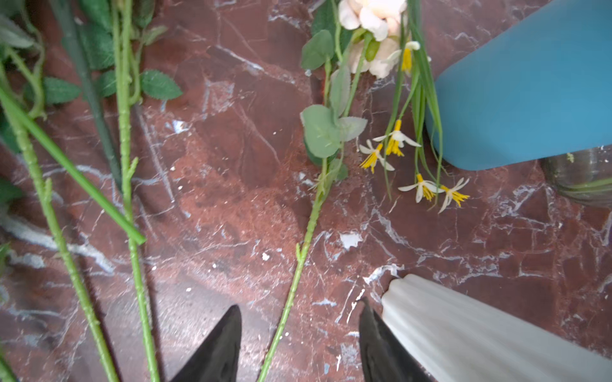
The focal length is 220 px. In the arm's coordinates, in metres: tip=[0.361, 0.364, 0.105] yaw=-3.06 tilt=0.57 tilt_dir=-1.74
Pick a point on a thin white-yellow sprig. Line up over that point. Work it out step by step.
Thin white-yellow sprig: pixel (393, 142)
Going straight down, the gripper lands at: (283, 264)
Gap right in the picture ≈ 0.082 m
Gap up in the picture ≈ 0.095 m
Picture right, in the arm's axes = (cos(yaw), sin(yaw)) = (cos(-3.06), sin(-3.06)) = (-0.997, -0.082)
Picture up, in the arm's axes = (-sin(yaw), cos(yaw)) = (0.082, -0.997)
Move = gap right × picture right + gap up × picture up = 0.082 × (-0.997, -0.082) + 0.095 × (0.082, -0.997) = (-0.074, -0.101) m
Target = tip + move = (0.361, 0.364) + (-0.074, -0.101) = (0.287, 0.263) m
Distance to move = √((-0.074)² + (-0.101)²) = 0.125 m
Already lined up (within 0.02 m)? 0.125 ≥ 0.02, so no
